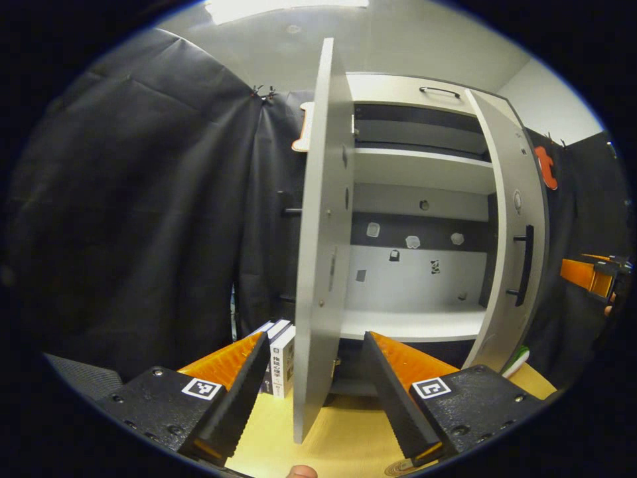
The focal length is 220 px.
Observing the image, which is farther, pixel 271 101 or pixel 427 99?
pixel 271 101

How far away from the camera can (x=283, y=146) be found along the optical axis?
0.805m

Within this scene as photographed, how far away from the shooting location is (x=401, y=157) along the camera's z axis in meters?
0.428

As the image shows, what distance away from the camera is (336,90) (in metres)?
0.211

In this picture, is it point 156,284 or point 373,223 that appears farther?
point 373,223

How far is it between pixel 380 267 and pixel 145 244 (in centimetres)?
67.2

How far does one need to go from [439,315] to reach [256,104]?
1.180 m

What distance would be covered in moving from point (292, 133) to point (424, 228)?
66.9cm

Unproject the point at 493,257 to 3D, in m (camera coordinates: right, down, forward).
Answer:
(0.561, 0.066, 0.507)

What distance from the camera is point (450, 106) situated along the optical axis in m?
0.357

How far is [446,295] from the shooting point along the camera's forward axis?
0.597 m

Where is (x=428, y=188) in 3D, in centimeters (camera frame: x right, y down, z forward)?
(36.1, -19.0, 61.3)

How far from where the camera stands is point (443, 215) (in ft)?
1.974

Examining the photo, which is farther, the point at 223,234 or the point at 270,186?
the point at 270,186

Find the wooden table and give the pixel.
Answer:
(324, 438)

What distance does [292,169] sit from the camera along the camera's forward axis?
801 millimetres

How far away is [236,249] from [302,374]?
66.0 cm

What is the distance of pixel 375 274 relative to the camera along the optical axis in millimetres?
656
